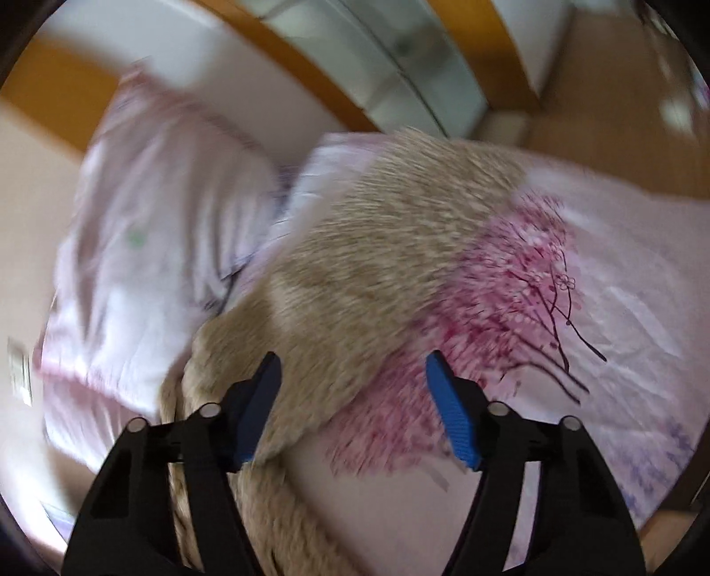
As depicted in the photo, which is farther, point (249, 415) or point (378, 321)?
point (378, 321)

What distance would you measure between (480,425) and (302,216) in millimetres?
337

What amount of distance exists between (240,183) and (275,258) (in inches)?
4.92

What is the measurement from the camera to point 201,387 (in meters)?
0.217

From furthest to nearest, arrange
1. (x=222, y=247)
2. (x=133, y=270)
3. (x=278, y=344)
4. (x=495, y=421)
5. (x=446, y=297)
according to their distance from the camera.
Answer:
(x=222, y=247) → (x=133, y=270) → (x=278, y=344) → (x=446, y=297) → (x=495, y=421)

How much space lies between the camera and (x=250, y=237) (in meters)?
0.385

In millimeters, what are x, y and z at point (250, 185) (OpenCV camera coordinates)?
(-151, -155, 359)

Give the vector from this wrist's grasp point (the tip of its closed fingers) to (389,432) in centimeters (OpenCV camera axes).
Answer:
(2.2, 5.6, 3.2)

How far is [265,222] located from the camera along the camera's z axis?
394mm

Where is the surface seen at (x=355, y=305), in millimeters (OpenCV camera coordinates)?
(1, 11, 203)

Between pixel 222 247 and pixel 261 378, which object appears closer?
pixel 261 378

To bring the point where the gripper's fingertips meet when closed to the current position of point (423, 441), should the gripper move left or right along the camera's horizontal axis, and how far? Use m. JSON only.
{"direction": "right", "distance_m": 0.041}

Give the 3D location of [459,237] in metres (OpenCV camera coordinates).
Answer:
(0.077, -0.039, 0.186)

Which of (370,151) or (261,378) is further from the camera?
(370,151)

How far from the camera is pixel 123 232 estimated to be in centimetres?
25.2

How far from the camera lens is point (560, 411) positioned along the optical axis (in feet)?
0.329

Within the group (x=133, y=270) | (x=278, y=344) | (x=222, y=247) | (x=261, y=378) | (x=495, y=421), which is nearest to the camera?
(x=495, y=421)

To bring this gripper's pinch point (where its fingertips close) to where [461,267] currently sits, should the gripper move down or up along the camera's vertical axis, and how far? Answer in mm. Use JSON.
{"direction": "up", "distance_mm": 53}

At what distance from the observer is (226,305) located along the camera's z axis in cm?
41.1

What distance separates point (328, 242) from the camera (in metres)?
0.249

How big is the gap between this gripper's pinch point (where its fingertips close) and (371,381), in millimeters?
66

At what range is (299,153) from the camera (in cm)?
49.7

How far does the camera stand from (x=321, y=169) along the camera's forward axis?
38.5 cm

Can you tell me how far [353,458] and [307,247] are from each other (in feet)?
0.630

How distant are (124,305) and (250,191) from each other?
0.827ft

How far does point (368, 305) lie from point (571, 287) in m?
0.139

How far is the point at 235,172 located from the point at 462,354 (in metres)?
0.365
